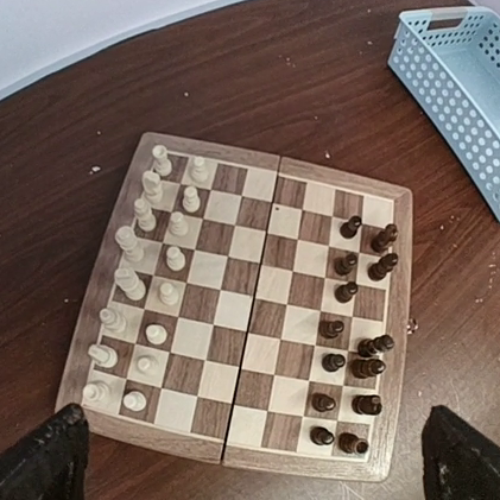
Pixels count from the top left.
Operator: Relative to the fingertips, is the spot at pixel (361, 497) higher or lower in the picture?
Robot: lower
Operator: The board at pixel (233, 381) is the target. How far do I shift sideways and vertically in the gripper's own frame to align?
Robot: 0.019 meters left; 0.154 meters down
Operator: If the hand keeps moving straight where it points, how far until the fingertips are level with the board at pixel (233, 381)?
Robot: around 0.165 meters
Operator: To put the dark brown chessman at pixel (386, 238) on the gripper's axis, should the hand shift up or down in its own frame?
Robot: down
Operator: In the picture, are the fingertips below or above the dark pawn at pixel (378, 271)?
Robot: below
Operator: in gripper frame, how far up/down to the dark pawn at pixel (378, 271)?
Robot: 0.089 meters down
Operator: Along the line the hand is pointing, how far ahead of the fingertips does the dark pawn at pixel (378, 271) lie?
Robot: around 0.231 meters
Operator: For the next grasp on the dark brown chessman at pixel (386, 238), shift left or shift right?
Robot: right
